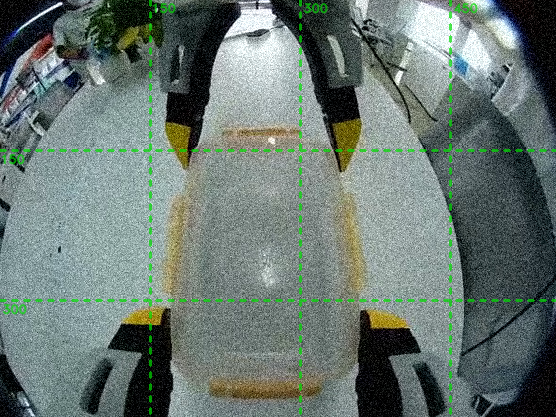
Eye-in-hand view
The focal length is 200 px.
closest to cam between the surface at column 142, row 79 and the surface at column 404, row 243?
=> The surface at column 404, row 243.
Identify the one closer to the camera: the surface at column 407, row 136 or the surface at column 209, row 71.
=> The surface at column 209, row 71.
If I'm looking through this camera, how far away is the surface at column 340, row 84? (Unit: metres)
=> About 0.091 m.
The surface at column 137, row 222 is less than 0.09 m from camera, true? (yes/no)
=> No.
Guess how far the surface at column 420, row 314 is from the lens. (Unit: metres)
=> About 0.154 m.
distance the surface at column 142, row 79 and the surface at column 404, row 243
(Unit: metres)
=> About 0.673 m.
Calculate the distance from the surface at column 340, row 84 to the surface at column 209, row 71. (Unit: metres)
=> About 0.080 m.
